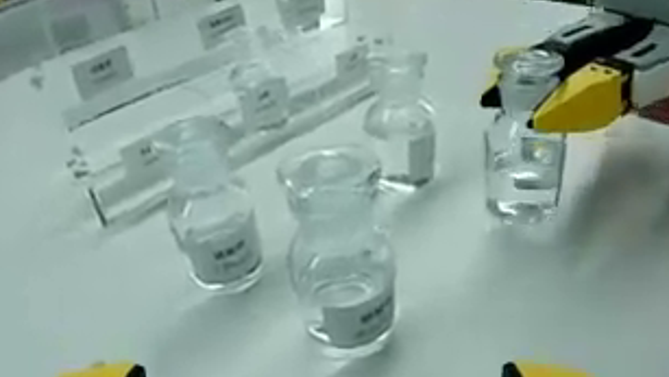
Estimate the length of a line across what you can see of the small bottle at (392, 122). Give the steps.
Actual span ≈ 4.4 cm
Opposite edges: (365, 122), (432, 122)
Apparent span = 432 - 365 = 67 px
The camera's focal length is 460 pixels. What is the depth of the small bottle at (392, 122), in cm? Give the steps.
Distance from the camera = focal length * actual span / apparent span = 460 * 4.4 / 67 = 30.2 cm
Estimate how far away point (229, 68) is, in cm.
40.0
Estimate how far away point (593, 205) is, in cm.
26.2
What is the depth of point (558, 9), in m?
0.758
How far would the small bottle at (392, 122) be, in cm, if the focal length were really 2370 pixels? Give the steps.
Distance from the camera = focal length * actual span / apparent span = 2370 * 4.4 / 67 = 155.6 cm
